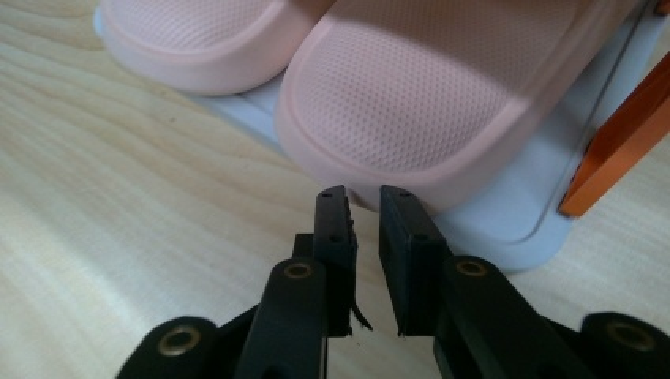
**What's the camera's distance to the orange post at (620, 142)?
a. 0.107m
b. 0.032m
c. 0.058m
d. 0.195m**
a

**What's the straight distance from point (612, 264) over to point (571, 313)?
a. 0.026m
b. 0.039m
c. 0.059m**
a

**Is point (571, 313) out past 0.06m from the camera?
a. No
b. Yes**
b

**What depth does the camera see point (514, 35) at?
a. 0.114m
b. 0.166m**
a

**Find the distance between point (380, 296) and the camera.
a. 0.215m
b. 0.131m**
b

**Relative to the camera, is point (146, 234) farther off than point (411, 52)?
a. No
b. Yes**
b

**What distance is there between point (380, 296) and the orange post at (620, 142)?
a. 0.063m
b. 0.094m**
b

